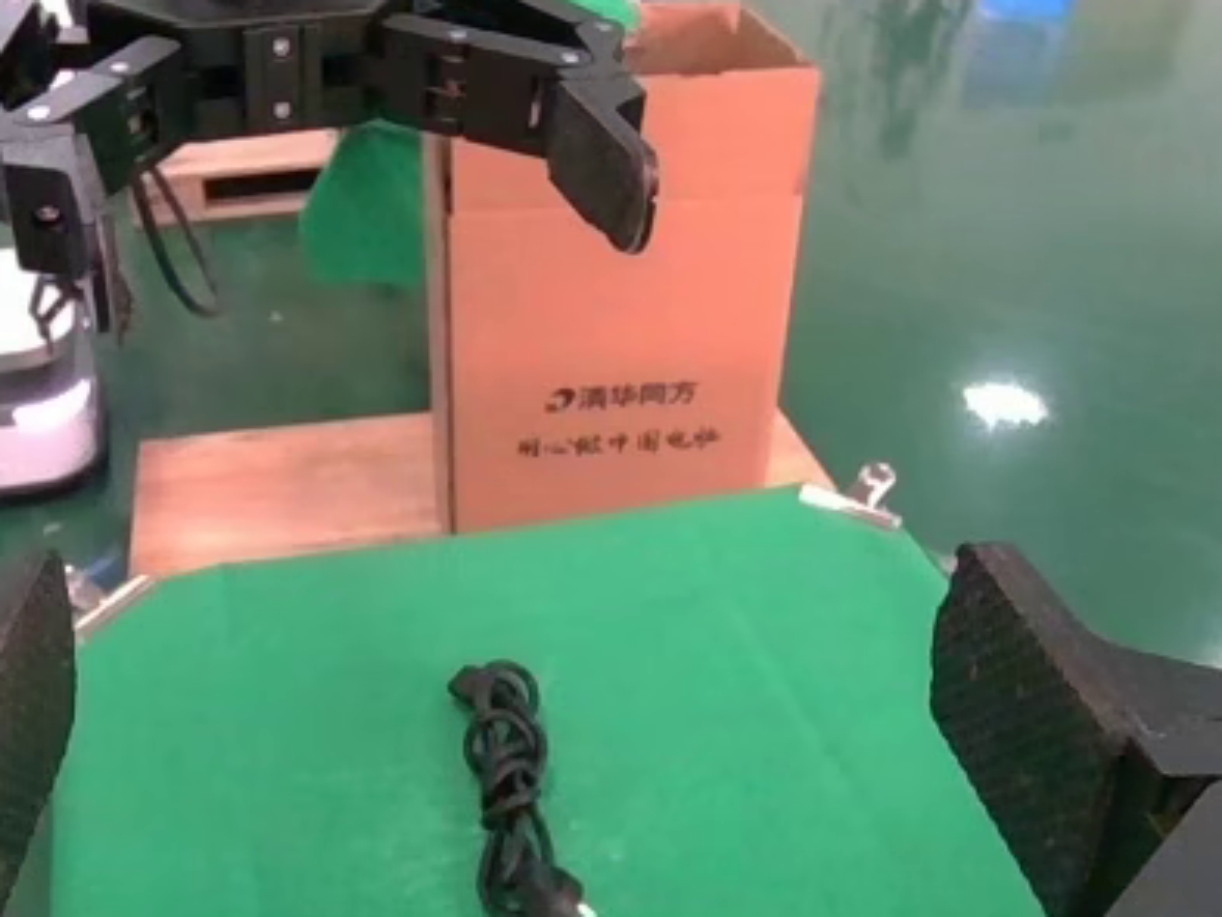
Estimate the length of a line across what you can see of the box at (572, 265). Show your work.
True size: about 43.9 cm
Opposite edges: (429, 269), (793, 260)
Apparent size = sqrt((793 - 429)^2 + (269 - 260)^2) = 364 px
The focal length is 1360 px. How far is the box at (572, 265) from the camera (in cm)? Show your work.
Depth = focal length * true size / apparent size = 1360 * 43.9 / 364 = 164.0 cm
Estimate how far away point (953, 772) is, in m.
0.777
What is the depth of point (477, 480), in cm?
178.8
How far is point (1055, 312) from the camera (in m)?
2.645
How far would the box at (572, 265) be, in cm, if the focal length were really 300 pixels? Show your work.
Depth = focal length * true size / apparent size = 300 * 43.9 / 364 = 36.2 cm
